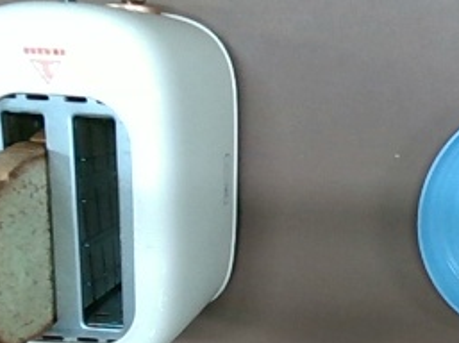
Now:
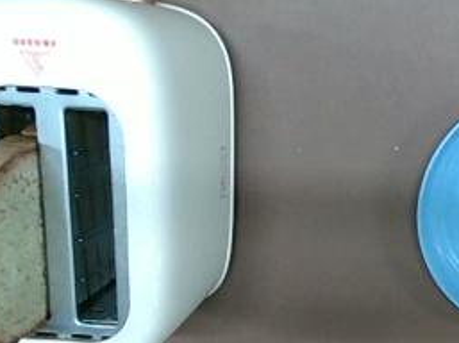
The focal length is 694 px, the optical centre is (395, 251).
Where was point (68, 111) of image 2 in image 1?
[76, 118]
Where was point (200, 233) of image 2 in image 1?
[204, 238]
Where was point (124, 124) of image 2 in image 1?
[131, 131]
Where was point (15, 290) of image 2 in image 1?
[23, 293]
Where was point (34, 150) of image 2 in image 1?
[43, 157]
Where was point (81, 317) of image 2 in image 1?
[87, 320]
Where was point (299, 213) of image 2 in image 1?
[301, 220]
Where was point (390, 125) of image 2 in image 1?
[391, 134]
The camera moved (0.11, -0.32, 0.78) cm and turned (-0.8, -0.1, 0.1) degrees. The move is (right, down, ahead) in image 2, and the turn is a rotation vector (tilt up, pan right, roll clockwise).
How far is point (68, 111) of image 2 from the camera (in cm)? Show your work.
Same point in image 1: (76, 118)
Lens distortion: small
Without the rotation = (76, 118) rotated by (0.8, 0.1, -0.1) degrees = (76, 109)
Shift in x = 76 - 68 = 8 px, too small to triangulate
Estimated depth: about 39.1 cm
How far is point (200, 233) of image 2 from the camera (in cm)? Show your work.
Same point in image 1: (204, 238)
Lens distortion: small
Without the rotation = (204, 238) rotated by (0.8, 0.1, -0.1) degrees = (205, 229)
Shift in x = 205 - 200 = 5 px, too small to triangulate
Estimated depth: about 47.0 cm
